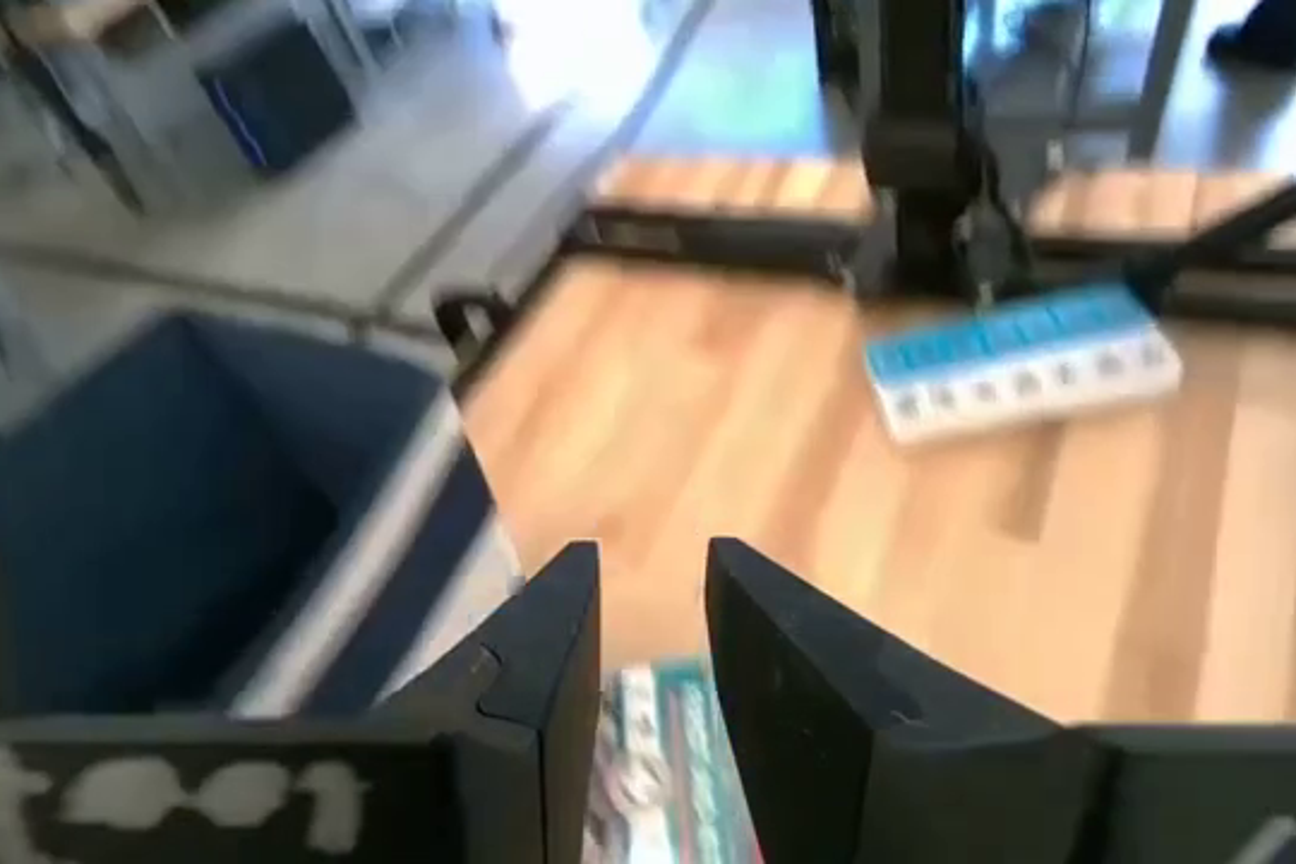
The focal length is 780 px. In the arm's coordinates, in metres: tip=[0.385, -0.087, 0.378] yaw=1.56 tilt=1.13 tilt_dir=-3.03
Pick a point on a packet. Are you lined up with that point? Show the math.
Packet: at (656, 745)
Going straight down, the gripper lands: below the image
Error right in the image ≈ -0.059 m
Error up in the image ≈ 0.117 m
Image right, in the arm's axes = (cos(yaw), sin(yaw)) = (cos(1.56), sin(1.56)) = (0.011, 1.000)
Image up, in the arm's axes = (-sin(yaw), cos(yaw)) = (-1.000, 0.011)
Move = error right × image right + error up × image up = -0.059 × (0.011, 1.000) + 0.117 × (-1.000, 0.011) = (-0.118, -0.058) m
New position = tip + move = (0.385, -0.087) + (-0.118, -0.058) = (0.267, -0.145) m
Length of the move = √((-0.118)² + (-0.058)²) = 0.131 m
Lined up (within 0.02 m)? 0.131 ≥ 0.02, so no
